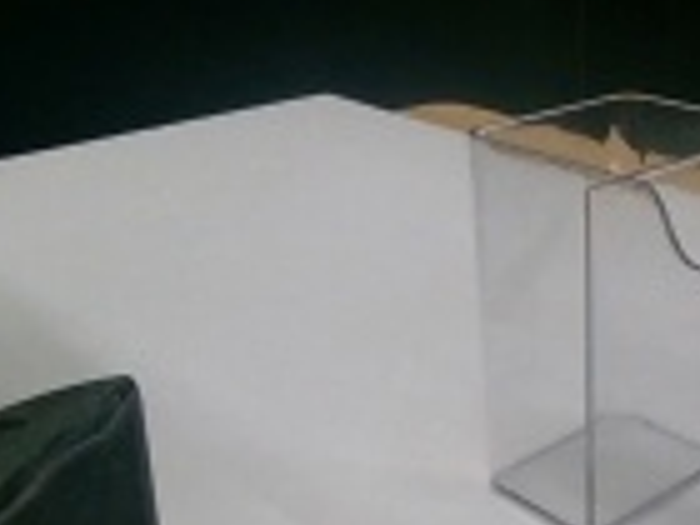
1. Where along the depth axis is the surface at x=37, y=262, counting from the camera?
20 inches.
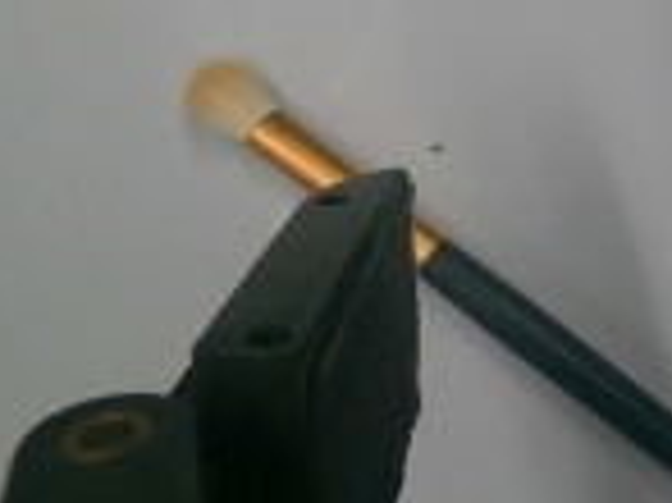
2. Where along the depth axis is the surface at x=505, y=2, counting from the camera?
6 inches.
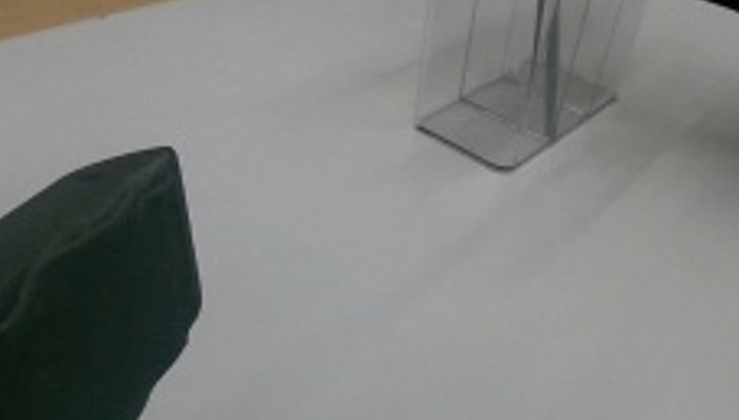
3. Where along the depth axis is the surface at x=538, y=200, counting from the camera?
12 inches.
